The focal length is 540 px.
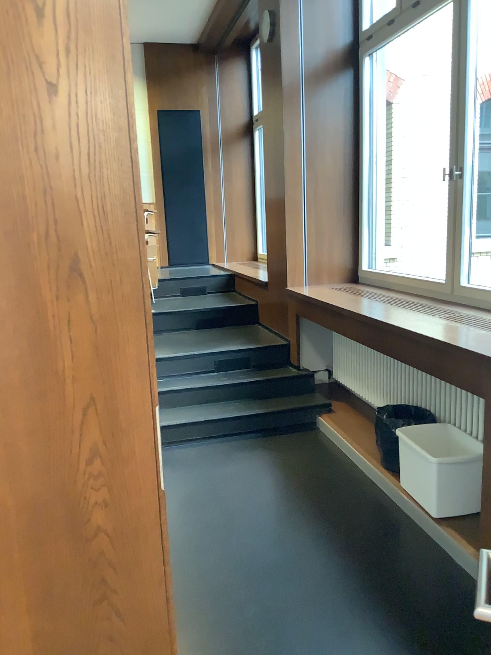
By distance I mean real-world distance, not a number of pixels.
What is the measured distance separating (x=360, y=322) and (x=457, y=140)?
1.18 meters

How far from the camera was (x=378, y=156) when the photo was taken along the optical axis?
443 cm

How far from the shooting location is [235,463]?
136 inches

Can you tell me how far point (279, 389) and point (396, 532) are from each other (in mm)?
1710

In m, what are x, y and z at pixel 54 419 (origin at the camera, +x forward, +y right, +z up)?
(1.22, -0.43, -0.22)

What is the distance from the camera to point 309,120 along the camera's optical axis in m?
4.32

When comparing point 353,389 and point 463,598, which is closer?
point 463,598

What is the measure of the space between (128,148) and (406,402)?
2696mm

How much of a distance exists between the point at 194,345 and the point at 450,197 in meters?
2.50

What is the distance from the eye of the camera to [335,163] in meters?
4.40

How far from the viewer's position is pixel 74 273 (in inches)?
46.4

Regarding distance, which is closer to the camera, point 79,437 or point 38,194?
point 38,194

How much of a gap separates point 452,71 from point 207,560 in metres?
2.90

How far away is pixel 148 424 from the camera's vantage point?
4.28 ft

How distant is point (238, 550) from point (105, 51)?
7.07 ft

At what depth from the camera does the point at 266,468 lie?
3.37 metres

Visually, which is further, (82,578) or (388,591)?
(388,591)

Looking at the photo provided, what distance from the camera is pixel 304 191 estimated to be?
4.39m

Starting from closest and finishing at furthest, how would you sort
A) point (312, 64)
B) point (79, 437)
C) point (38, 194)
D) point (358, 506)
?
1. point (38, 194)
2. point (79, 437)
3. point (358, 506)
4. point (312, 64)

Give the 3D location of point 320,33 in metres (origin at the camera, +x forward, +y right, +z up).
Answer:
(4.19, 0.58, 2.21)

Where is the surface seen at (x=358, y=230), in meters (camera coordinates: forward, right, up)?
(4.50, 0.94, 0.74)

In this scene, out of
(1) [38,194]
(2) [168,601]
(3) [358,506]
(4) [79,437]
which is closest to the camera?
(1) [38,194]

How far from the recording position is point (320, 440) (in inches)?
149
